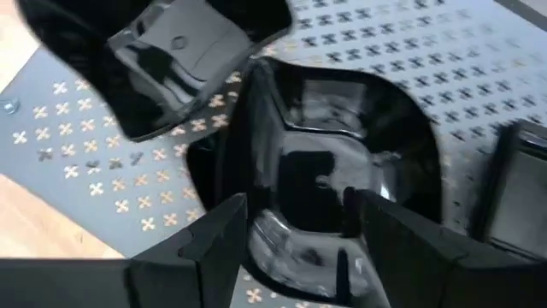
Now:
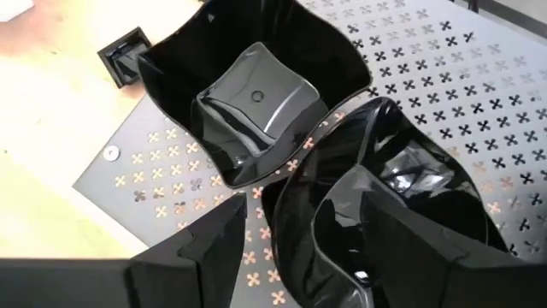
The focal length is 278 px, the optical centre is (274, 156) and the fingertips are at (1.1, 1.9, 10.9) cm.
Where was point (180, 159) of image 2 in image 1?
[93, 113]
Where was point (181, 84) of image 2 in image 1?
[88, 26]
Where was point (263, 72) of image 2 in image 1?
[188, 13]
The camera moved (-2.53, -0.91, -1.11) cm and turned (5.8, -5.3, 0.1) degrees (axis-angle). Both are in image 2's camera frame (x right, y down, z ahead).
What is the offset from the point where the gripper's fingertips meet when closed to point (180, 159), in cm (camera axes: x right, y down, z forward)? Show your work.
Same point in image 1: (93, 113)
Lens distortion: small
With the camera's turn undone = (93, 113) rotated by (-5.8, 5.3, -0.1) degrees = (129, 143)
Disparity in x = 129 − 180 = -51 px
Pixels from centre = 129 − 274 = -145 px
Depth = (focal length × move right − pixels from centre × move ahead) ÷ disparity = (278 × (-2.53) − (-145) × (-1.11)) ÷ (-51) = (-703.34 − 160.95) ÷ (-51) = -864.29 ÷ (-51) = 16.9 cm
Right of the camera = (x − centre x) × depth ÷ focal length = (180 − 274) × 16.9 ÷ 278 = -5.7 cm
Down from the camera = (y − centre y) × depth ÷ focal length = (159 − 156) × 16.9 ÷ 278 = 0.2 cm
Offset = (right, down, depth) − fingertips = (-5.7, 0.2, 16.9) − (1.1, 1.9, 10.9) = (-6.8, -1.7, 6.0) cm
Would the fingertips close on that exact spot? no
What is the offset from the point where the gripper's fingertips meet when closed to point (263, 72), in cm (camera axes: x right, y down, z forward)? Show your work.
Same point in image 1: (188, 13)
Lens distortion: small
With the camera's turn undone = (188, 13) rotated by (-5.8, 5.3, -0.1) degrees = (218, 50)
Disparity in x = 218 − 263 = -45 px
Pixels from centre = 218 − 274 = -56 px
Depth = (focal length × move right − pixels from centre × move ahead) ÷ disparity = (278 × (-2.53) − (-56) × (-1.11)) ÷ (-45) = (-703.34 − 62.16) ÷ (-45) = -765.5 ÷ (-45) = 17.0 cm
Right of the camera = (x − centre x) × depth ÷ focal length = (263 − 274) × 17.0 ÷ 278 = -0.7 cm
Down from the camera = (y − centre y) × depth ÷ focal length = (72 − 156) × 17.0 ÷ 278 = -5.1 cm
Offset = (right, down, depth) − fingertips = (-0.7, -5.1, 17.0) − (1.1, 1.9, 10.9) = (-1.8, -7.0, 6.1) cm
Would the fingertips close on that exact spot? no
